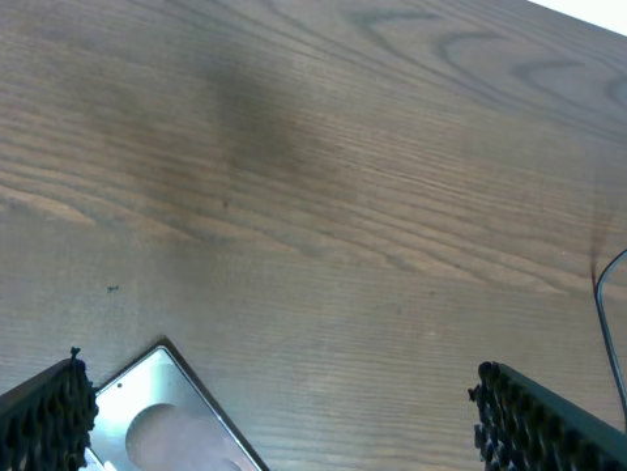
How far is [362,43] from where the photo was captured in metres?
0.429

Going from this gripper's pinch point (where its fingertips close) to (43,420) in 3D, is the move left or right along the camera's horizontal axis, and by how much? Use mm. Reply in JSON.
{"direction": "left", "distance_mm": 43}

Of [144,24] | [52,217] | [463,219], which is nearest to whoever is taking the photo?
[52,217]

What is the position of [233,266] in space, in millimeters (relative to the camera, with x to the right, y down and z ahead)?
(-65, 25, 338)

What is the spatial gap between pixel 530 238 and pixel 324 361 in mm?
258

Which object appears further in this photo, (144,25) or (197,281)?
(144,25)

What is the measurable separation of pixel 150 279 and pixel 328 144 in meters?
0.195

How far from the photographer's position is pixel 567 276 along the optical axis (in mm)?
453

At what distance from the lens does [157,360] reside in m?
0.304

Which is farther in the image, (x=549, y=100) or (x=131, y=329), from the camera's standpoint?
(x=549, y=100)

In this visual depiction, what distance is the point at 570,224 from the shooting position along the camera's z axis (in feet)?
1.544

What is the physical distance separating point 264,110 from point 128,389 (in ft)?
0.822

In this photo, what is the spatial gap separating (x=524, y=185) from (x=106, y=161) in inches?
16.11

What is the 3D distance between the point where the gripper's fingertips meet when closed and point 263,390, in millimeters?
248

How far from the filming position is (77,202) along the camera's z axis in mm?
309

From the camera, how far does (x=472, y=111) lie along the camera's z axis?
0.458m

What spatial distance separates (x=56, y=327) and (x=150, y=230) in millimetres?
93

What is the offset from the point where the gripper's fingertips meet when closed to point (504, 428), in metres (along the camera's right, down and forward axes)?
(0.043, 0.005, -0.009)

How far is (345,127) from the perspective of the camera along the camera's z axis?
401mm

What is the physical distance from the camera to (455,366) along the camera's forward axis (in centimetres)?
38.6

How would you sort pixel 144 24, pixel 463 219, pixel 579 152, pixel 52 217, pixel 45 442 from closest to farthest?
pixel 45 442
pixel 52 217
pixel 144 24
pixel 463 219
pixel 579 152

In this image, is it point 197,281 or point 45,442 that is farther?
point 197,281

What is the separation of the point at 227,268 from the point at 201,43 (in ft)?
0.660

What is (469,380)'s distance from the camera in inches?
15.25

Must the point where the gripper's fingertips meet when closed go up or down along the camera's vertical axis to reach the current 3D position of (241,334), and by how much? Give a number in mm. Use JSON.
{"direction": "down", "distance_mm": 43}

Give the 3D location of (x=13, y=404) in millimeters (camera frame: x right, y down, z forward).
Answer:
(-51, 29, 69)

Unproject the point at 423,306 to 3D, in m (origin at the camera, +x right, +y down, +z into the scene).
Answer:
(0.099, 0.064, 0.388)
